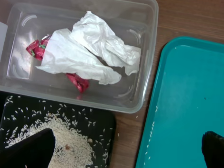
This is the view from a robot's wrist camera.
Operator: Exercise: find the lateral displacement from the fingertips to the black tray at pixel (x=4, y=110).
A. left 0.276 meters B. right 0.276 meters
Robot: A
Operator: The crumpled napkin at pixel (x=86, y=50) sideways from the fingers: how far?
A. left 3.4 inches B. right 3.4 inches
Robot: A
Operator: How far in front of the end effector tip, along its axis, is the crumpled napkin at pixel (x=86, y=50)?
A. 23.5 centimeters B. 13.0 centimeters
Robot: A
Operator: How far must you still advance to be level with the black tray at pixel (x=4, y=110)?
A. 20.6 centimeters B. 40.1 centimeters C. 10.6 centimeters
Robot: A
